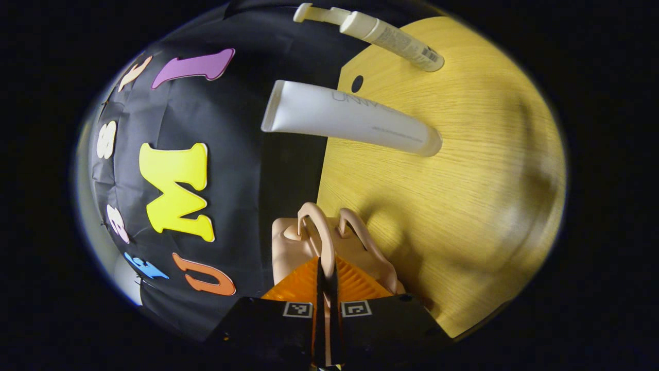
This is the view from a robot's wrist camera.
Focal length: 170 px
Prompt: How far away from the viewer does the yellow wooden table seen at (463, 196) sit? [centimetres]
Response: Its depth is about 11.7 cm.

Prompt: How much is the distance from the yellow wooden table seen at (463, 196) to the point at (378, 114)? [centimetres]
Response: Close to 11.8 cm.

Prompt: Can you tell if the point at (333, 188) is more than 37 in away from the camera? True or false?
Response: False

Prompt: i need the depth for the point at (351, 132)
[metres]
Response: It's 0.108 m away.

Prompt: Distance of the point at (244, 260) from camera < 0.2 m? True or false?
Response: False

